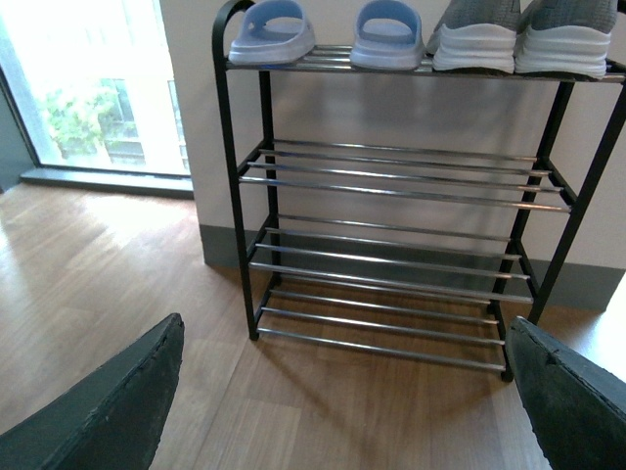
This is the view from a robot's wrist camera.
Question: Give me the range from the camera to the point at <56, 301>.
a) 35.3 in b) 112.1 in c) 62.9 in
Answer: a)

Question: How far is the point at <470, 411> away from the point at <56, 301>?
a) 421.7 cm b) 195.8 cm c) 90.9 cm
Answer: c)

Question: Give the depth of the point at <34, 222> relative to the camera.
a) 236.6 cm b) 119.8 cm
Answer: b)

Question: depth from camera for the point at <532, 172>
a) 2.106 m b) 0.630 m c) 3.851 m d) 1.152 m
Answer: b)

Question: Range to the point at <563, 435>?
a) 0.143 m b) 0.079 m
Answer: b)

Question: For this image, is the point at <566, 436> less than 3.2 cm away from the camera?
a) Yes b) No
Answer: b)

